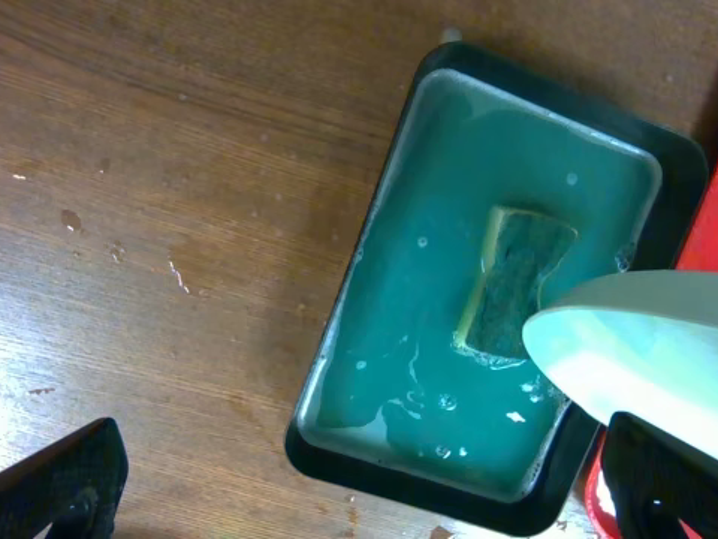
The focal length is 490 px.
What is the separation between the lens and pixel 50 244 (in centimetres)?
30.9

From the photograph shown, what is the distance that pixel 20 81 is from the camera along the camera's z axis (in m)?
0.29

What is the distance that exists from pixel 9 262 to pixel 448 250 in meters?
0.28

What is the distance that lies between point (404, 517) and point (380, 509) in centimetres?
1.9

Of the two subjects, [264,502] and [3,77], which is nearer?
[3,77]

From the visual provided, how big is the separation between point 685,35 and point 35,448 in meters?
0.52

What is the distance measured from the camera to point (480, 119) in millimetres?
305

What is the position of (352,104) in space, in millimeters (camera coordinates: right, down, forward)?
(-4, -105, 309)

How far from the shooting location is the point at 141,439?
330 mm

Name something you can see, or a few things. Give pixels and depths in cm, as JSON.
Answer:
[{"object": "sponge", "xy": [513, 285], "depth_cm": 30.9}, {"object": "green basin", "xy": [382, 256], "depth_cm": 31.6}]

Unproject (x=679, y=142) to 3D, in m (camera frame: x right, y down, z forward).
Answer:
(0.202, -0.080, 0.300)

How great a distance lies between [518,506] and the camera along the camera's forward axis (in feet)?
1.11

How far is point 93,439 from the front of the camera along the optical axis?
0.284 feet

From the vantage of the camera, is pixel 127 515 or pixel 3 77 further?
pixel 127 515

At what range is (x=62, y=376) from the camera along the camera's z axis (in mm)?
321

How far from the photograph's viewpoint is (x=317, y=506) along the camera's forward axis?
345 mm

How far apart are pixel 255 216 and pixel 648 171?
260 millimetres
